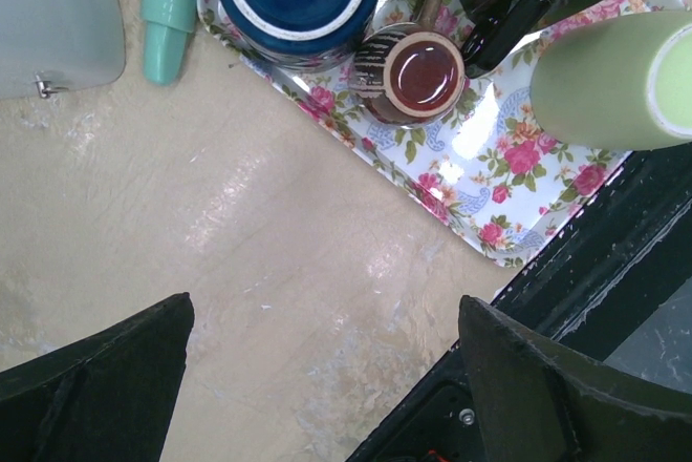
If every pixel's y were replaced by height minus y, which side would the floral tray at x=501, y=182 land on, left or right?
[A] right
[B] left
A
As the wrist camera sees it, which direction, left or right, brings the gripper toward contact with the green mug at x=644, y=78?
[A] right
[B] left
A
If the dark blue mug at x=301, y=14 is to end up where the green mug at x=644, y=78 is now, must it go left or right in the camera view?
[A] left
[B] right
B
